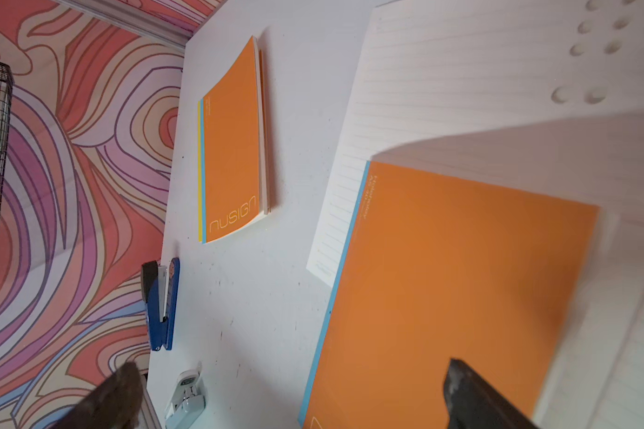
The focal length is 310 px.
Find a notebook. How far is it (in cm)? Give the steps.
Position in the image: (233, 198)
Endpoints: (233, 63), (233, 231)
Apparent size = 231 − 63 = 168 px
True size ≈ 21.7 cm
Depth = focal length × true size / apparent size = 310 × 21.7 / 168 = 40.0 cm
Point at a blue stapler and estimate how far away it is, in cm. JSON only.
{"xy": [159, 278], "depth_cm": 55.8}
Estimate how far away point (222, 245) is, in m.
0.438
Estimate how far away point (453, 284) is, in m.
0.181
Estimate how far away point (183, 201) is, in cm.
58.9
